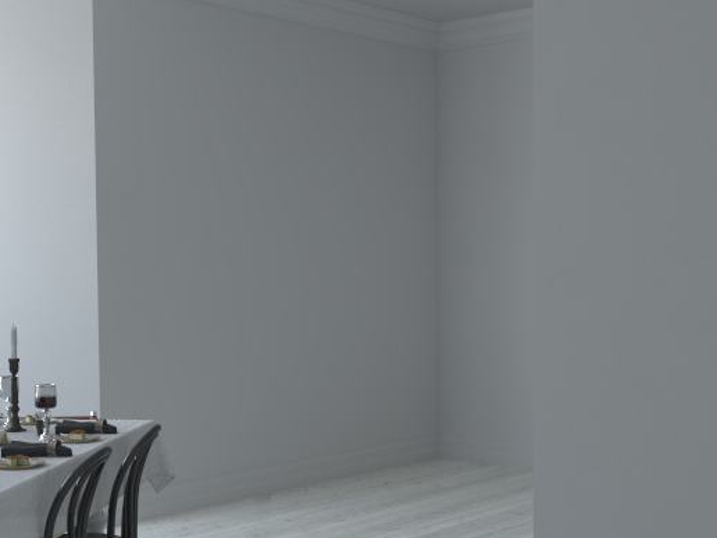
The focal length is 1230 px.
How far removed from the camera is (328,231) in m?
8.67

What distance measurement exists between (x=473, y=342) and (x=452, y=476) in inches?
45.8

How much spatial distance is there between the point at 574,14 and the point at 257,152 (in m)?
6.62

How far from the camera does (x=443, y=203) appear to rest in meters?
9.65

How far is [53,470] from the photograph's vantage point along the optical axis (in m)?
4.01

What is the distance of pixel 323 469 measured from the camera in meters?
8.58

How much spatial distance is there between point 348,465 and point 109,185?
2.87 m

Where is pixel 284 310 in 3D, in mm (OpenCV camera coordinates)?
(-502, 282, 8292)

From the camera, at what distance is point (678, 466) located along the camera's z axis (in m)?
1.48

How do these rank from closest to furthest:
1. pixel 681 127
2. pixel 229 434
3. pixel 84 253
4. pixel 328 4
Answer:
pixel 681 127
pixel 84 253
pixel 229 434
pixel 328 4

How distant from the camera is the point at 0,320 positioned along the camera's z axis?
6912 millimetres

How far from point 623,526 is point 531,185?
775 centimetres

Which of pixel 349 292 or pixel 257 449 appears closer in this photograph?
pixel 257 449

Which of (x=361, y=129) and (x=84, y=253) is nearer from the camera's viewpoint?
(x=84, y=253)

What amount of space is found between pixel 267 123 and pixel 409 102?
161 cm

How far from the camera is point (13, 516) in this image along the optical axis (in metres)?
3.65

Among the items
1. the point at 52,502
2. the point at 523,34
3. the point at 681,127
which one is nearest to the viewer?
the point at 681,127

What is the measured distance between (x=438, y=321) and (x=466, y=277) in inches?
17.1

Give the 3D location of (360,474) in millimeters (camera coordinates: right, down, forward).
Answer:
(15, 1490, 8876)

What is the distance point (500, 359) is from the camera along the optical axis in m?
9.34

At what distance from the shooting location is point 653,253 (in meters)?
1.50

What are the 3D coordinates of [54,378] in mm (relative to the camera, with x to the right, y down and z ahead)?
(-1743, 630, 6981)
